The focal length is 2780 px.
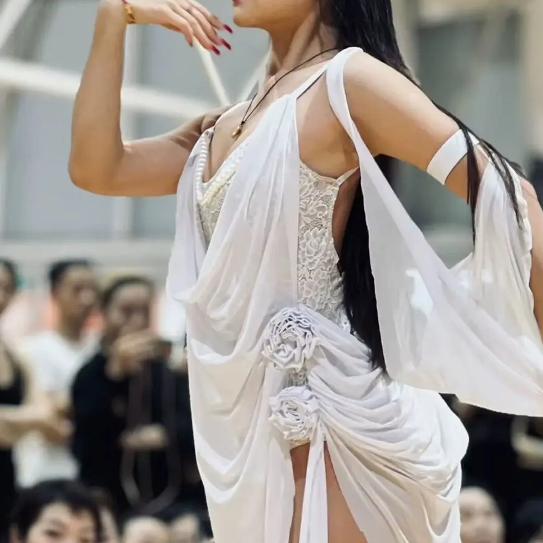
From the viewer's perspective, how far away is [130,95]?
462 inches

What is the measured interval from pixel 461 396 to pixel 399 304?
147 millimetres

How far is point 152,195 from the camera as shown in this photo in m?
4.01

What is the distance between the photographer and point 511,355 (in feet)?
11.7

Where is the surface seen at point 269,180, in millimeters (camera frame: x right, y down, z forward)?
(-3, -116, 3558)

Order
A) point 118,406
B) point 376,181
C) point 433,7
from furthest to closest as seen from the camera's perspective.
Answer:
point 433,7
point 118,406
point 376,181

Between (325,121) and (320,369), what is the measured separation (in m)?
0.32

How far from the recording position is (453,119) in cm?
355

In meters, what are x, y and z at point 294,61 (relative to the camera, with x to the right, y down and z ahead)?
(0.03, -0.28, 3.76)

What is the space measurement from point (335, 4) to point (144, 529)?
3741mm

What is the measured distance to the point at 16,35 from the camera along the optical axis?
1142cm

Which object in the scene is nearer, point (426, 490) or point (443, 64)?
point (426, 490)

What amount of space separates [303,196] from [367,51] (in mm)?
231

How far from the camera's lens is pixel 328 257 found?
3.67m

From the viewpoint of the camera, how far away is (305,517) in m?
3.53

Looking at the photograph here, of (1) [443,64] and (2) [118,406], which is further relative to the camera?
(1) [443,64]

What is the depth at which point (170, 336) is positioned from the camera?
11.0 metres

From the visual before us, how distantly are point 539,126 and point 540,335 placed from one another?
11.8m

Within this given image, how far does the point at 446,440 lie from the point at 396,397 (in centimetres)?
14

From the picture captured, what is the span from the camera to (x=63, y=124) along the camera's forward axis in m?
16.7

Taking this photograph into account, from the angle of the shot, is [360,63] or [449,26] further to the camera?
[449,26]

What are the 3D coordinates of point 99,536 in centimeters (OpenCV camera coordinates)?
(-39, 61, 636)

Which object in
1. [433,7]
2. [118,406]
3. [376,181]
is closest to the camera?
[376,181]
